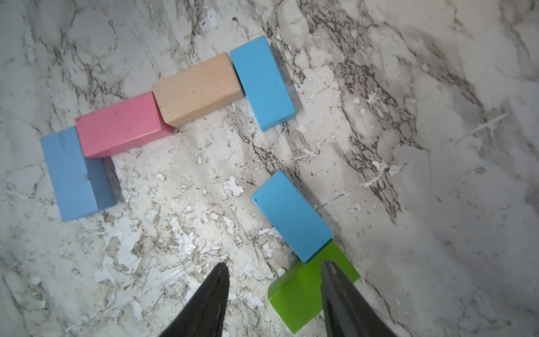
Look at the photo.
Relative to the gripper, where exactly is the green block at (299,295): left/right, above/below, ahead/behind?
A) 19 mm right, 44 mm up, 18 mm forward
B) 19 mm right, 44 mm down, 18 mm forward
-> B
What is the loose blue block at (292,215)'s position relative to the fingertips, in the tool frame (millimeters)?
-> 14 mm right, 0 mm up, 42 mm forward
